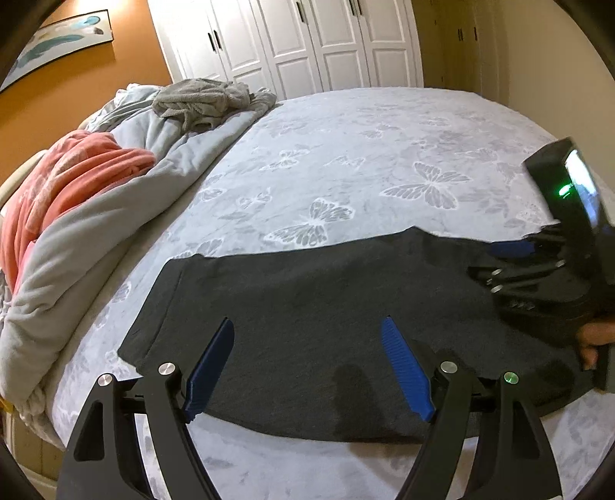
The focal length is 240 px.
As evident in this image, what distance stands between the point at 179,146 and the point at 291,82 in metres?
1.48

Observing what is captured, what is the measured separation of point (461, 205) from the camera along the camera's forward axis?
284mm

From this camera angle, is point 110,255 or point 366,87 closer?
point 110,255

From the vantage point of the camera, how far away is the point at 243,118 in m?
0.86

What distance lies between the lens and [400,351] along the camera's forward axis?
90 millimetres

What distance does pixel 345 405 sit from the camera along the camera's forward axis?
0.490 feet

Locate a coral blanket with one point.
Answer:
[69, 184]

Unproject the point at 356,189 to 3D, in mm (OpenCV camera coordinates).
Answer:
(74, -108, 360)

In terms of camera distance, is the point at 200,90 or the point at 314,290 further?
the point at 200,90

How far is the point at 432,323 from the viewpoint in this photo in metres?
0.18

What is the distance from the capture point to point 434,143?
0.44 meters

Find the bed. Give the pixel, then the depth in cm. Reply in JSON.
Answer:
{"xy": [365, 153], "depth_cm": 45.0}

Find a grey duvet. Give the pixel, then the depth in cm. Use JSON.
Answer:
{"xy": [115, 215], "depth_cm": 34.2}

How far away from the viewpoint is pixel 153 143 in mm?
692

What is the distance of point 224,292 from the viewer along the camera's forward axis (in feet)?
0.76

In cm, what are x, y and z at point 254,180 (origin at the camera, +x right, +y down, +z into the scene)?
(-11.3, -16.1, 46.7)

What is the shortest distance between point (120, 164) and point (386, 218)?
2.035 feet

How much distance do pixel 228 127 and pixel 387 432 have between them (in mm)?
965

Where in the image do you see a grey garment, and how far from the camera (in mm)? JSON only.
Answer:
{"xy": [200, 100], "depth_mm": 816}

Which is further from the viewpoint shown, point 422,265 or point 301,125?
point 301,125
